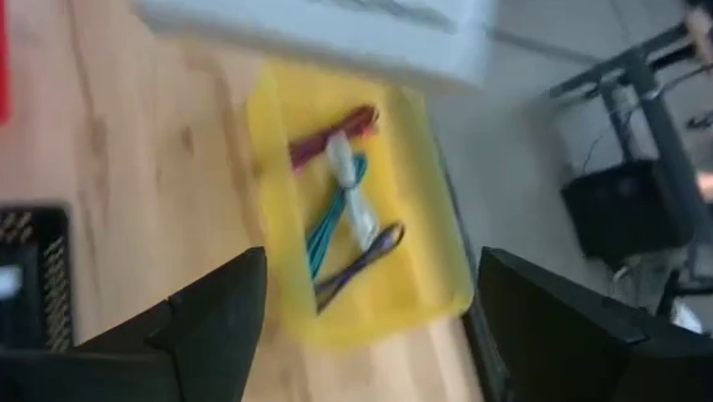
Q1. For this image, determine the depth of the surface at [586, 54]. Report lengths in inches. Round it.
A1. 131 in

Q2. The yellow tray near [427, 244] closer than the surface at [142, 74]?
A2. No

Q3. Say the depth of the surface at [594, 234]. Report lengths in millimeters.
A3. 2439 mm

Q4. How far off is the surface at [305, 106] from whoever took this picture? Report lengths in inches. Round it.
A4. 17 in

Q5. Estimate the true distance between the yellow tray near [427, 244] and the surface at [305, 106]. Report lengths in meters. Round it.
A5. 0.20 m

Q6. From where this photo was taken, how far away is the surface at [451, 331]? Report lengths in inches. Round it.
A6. 19 in

